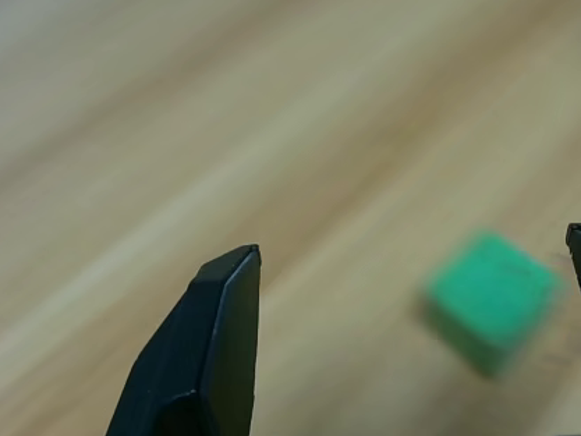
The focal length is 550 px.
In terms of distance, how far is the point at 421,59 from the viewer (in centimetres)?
33.4

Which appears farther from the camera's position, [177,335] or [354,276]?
[354,276]

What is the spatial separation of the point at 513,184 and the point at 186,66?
0.743 ft

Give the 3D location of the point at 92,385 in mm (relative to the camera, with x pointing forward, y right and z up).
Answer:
(251, -86, -74)

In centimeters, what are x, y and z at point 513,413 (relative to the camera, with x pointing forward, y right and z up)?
(20.2, 8.6, -7.5)

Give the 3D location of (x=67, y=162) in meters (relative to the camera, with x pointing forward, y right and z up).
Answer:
(0.343, -0.131, 0.033)

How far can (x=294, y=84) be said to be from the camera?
344 millimetres

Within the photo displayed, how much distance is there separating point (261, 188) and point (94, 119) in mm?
133

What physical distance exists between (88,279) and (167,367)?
22.0 centimetres

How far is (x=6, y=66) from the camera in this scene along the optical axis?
41.4cm

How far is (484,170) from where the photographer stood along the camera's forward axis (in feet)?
0.899

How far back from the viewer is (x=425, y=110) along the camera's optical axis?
30.7 cm

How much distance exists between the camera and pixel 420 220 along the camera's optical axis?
0.265 metres

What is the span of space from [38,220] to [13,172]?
0.158ft

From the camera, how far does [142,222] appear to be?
302 millimetres

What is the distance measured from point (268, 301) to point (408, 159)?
106mm

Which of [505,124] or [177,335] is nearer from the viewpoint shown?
[177,335]

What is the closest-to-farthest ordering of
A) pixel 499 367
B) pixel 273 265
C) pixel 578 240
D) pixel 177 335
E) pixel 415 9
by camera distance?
1. pixel 177 335
2. pixel 578 240
3. pixel 499 367
4. pixel 273 265
5. pixel 415 9

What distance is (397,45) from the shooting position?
346 millimetres

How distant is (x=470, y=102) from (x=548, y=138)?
0.161 ft

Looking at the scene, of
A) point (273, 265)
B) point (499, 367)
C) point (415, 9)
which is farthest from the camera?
point (415, 9)

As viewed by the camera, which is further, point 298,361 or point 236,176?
point 236,176

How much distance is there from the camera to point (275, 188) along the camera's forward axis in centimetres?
29.7
